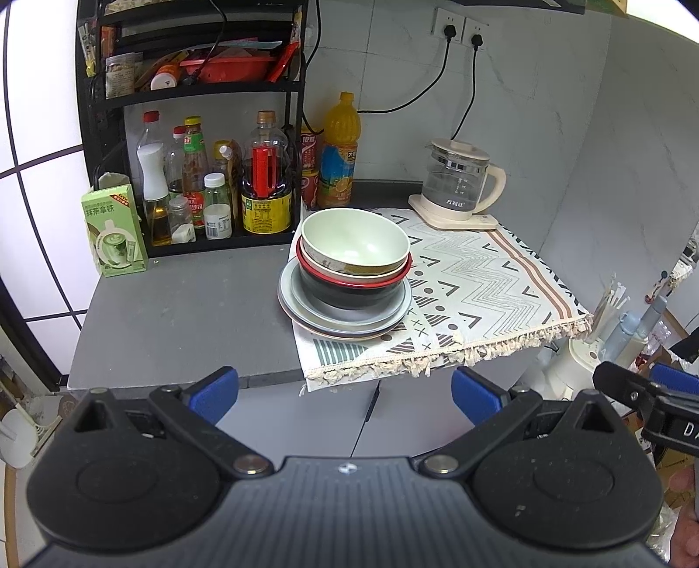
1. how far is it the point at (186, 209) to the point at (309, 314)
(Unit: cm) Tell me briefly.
Estimated: 31.4cm.
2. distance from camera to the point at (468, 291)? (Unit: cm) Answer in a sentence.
That's 56.8cm.
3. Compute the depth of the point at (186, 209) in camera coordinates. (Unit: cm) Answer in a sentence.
It's 52.2cm away.
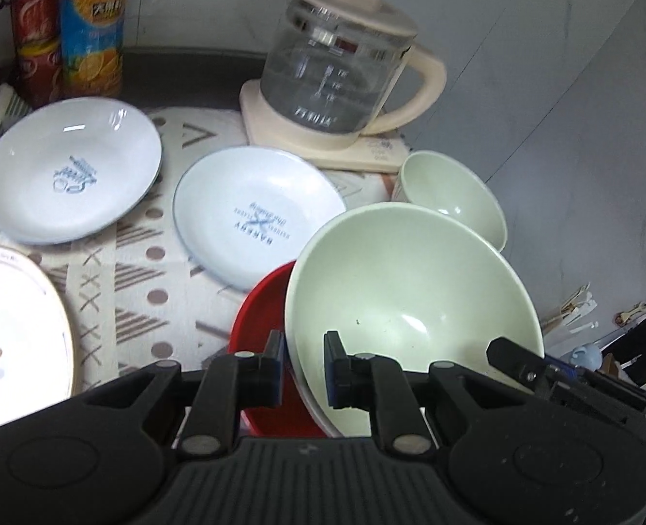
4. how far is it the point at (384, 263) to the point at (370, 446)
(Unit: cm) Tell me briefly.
Estimated: 16.6cm.
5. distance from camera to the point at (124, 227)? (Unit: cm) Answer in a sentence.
That's 29.1cm.
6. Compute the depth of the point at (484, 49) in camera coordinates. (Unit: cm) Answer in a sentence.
It's 53.5cm away.
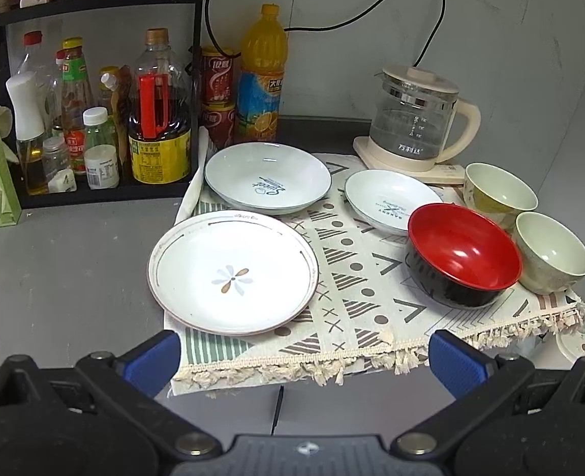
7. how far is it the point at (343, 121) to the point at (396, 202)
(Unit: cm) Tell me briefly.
Estimated: 24.4cm.
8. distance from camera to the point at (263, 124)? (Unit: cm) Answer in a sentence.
That's 64.3cm.
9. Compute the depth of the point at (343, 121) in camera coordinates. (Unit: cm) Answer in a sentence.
It's 75.7cm away.
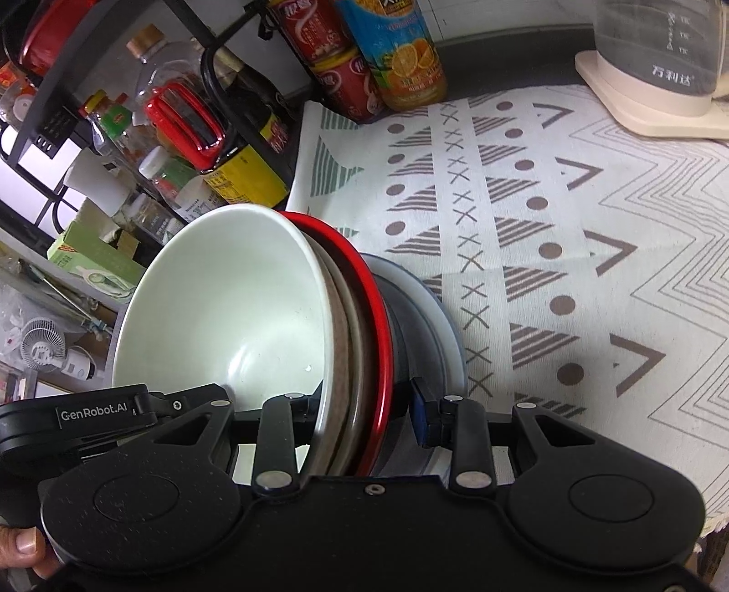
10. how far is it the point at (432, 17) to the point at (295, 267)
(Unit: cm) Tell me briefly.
Estimated: 36.6cm.
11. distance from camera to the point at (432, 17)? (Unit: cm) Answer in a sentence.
That's 29.3cm.
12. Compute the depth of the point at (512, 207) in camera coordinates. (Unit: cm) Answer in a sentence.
It's 24.0cm away.
